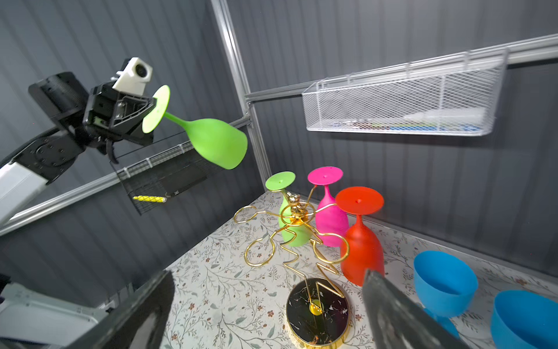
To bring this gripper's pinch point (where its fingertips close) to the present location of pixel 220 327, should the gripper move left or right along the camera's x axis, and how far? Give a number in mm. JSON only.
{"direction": "left", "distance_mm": 129}

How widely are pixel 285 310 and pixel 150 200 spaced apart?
0.524 metres

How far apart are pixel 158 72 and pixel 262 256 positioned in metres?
0.726

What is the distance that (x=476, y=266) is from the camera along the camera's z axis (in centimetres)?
48.5

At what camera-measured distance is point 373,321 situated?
3.39 inches

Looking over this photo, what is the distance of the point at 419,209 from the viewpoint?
60.0cm

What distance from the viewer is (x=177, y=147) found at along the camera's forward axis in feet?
2.532

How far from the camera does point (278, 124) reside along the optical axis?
0.892 meters

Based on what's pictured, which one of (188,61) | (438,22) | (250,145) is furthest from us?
(250,145)

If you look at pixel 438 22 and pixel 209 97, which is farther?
pixel 209 97

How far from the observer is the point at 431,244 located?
566mm

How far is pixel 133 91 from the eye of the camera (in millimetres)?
372

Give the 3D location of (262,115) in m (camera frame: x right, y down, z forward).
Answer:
(-0.029, -0.246, 0.945)

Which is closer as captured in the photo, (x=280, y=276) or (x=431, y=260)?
(x=431, y=260)

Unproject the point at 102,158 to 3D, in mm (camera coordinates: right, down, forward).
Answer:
(-551, -35, 648)

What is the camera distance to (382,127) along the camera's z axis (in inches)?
17.88

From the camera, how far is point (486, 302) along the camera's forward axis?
0.422 m

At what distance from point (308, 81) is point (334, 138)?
210 millimetres

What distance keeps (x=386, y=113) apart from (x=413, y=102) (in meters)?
0.067

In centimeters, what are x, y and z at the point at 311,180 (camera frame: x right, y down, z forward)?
(9.6, 2.1, 44.0)

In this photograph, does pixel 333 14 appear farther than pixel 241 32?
No

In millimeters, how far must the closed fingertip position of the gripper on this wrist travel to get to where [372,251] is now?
338

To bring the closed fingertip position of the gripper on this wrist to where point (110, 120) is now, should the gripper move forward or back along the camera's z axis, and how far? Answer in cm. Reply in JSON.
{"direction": "forward", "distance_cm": 22.8}

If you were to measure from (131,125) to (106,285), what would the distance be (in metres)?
0.696

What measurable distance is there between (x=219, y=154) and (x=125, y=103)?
0.566 ft

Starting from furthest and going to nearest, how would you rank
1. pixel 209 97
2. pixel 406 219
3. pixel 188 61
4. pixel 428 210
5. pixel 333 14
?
pixel 209 97
pixel 188 61
pixel 406 219
pixel 428 210
pixel 333 14

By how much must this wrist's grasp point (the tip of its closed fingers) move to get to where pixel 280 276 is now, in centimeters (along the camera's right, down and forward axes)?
(3.6, 25.8, 51.4)
